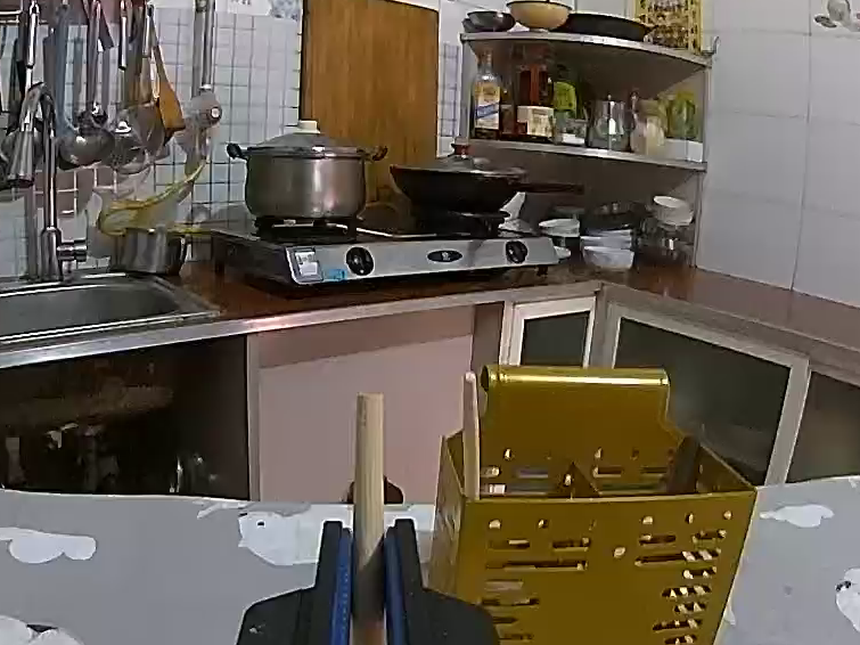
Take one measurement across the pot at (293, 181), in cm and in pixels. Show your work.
Physical span ≈ 15.4 cm
Edges: (306, 141), (306, 220)
Span in the image = 220 - 141 = 79 px
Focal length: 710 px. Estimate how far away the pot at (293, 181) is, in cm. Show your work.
Depth = focal length × physical span / span in the image = 710 × 15.4 / 79 = 138.4 cm
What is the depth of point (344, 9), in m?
1.650
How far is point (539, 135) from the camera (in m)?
1.882
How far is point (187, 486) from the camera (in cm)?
141.6
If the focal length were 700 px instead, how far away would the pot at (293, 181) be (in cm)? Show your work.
Depth = focal length × physical span / span in the image = 700 × 15.4 / 79 = 136.5 cm
